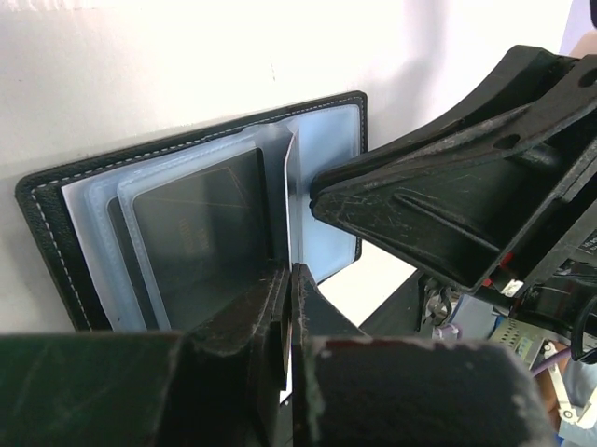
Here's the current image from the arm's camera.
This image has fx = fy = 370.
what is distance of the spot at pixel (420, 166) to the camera 146 millimetres.
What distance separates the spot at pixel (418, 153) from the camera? 155 millimetres.
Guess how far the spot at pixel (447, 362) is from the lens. 32 millimetres.
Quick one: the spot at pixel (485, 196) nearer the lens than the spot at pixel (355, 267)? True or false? True.
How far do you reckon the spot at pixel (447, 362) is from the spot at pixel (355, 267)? 214 millimetres.
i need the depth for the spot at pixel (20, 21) 85 millimetres.
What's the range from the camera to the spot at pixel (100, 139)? 105 millimetres.
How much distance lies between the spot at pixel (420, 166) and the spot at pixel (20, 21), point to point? 131 millimetres.
